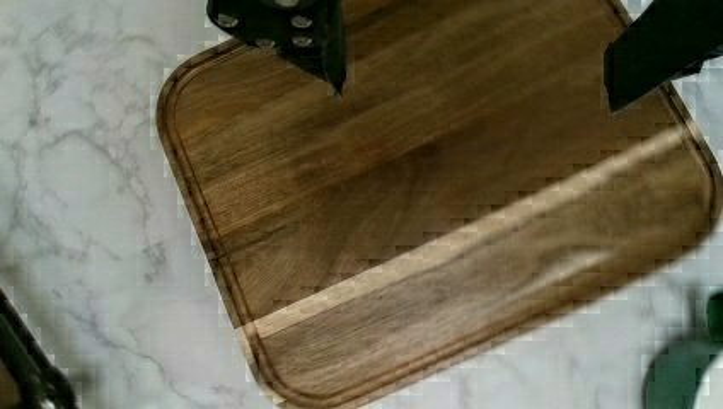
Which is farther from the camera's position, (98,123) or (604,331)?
(98,123)

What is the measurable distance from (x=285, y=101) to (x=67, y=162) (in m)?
0.19

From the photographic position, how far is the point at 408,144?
42.4cm

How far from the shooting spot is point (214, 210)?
422mm

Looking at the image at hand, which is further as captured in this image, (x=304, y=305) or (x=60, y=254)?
(x=60, y=254)

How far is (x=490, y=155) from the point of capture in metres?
0.42

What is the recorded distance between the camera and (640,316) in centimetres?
40.6

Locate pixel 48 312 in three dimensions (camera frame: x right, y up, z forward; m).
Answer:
(-0.260, -0.092, 0.427)

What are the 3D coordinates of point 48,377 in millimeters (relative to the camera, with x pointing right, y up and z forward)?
(-207, -115, 340)

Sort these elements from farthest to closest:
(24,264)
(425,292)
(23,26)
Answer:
(23,26) → (24,264) → (425,292)

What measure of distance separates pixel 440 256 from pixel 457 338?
0.205ft

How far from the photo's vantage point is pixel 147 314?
424mm

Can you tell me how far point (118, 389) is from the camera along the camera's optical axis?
41.5 centimetres

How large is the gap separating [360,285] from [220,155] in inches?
6.11

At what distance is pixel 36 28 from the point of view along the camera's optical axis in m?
0.46

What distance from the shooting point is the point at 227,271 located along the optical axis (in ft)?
1.35

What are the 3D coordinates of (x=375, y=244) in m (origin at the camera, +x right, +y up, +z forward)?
(0.005, -0.035, 0.411)

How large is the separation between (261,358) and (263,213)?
11.1 centimetres

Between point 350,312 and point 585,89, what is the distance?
259 mm

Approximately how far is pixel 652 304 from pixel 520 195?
13.0cm

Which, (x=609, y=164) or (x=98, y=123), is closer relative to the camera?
(x=609, y=164)

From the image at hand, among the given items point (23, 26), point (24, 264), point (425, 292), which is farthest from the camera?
point (23, 26)

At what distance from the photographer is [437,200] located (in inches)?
16.34
